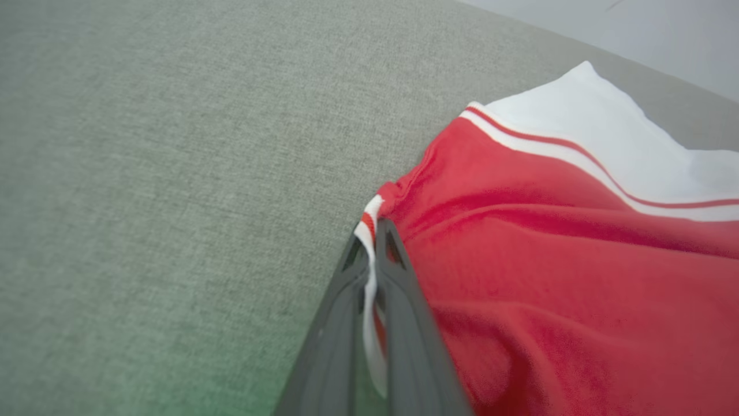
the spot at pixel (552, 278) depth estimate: 4.2 inches
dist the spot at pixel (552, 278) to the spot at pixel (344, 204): 3.4 inches
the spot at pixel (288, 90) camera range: 5.1 inches
